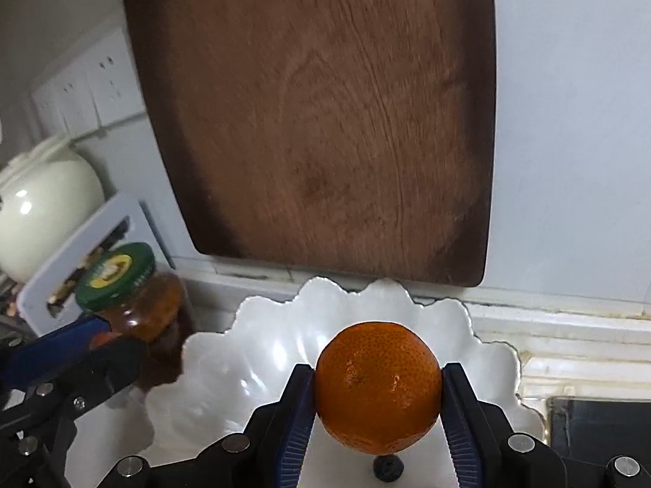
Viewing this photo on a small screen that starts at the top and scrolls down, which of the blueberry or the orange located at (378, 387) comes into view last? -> The blueberry.
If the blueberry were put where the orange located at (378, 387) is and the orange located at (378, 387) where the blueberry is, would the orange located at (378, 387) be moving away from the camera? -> Yes.
